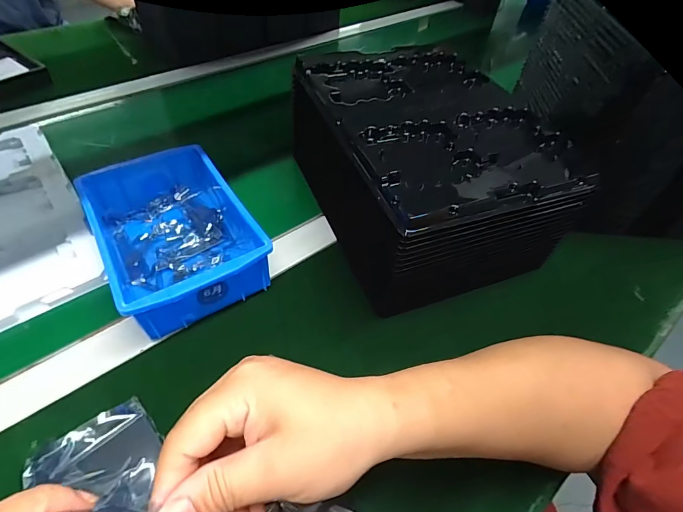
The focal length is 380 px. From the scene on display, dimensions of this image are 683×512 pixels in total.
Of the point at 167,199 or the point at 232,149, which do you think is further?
the point at 232,149

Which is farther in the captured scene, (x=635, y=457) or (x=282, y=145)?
(x=282, y=145)

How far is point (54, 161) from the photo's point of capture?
1.637 feet

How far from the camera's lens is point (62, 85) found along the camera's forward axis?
0.64 m

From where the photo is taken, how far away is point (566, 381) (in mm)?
239

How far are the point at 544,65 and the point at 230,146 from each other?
467 millimetres

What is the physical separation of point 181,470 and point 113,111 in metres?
0.61

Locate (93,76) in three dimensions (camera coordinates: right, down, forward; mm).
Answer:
(-431, -312, 667)

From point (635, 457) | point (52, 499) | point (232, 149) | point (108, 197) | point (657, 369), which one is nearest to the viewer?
point (52, 499)

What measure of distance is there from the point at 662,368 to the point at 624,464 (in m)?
0.08

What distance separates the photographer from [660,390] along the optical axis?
0.23 metres

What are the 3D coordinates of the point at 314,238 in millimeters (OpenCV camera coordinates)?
(-32, -20, 445)

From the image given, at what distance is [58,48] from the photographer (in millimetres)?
719

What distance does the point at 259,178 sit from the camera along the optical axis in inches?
23.14

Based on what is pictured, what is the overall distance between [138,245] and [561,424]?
404mm

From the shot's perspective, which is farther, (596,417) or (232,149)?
(232,149)

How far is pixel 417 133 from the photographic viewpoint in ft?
1.25

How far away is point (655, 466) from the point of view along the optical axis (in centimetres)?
21.3

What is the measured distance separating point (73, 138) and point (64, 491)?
54.5 centimetres

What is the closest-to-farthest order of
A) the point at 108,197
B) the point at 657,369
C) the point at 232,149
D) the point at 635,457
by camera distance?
1. the point at 635,457
2. the point at 657,369
3. the point at 108,197
4. the point at 232,149

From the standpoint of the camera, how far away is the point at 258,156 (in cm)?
59.2

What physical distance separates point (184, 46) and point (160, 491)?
2.567ft

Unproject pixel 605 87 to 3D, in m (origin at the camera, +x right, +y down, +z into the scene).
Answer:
(0.287, -0.183, 0.416)
